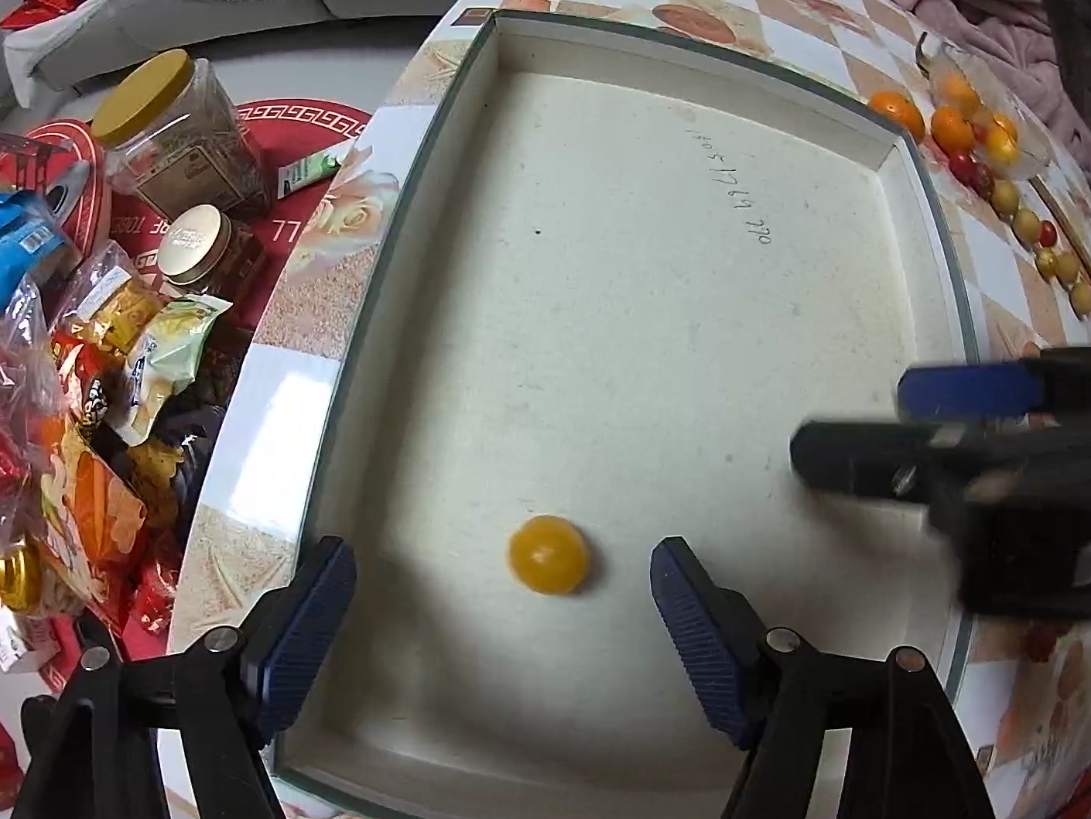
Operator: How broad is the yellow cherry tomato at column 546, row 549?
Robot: Somewhere near 2.2 centimetres.
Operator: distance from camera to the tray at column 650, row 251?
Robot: Maybe 15.4 centimetres.
